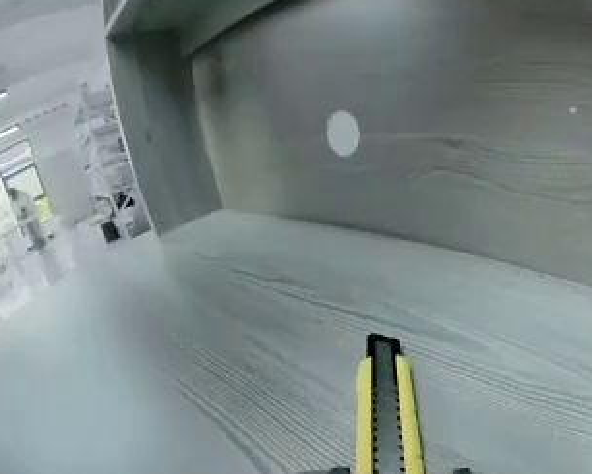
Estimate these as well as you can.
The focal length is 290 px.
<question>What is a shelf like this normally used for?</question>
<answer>It is normally used for storing or displaying things.</answer>
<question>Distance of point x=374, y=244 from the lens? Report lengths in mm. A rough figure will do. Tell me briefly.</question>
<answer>Roughly 308mm.</answer>
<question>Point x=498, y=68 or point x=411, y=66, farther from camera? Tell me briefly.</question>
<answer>My answer is point x=411, y=66.</answer>
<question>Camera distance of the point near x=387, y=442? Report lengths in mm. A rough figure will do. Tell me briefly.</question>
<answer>Roughly 98mm.</answer>
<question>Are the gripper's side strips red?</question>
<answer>No, they're yellow.</answer>
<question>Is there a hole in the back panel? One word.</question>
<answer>Yes</answer>
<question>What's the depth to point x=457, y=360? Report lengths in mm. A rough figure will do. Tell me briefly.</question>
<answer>That's 133mm.</answer>
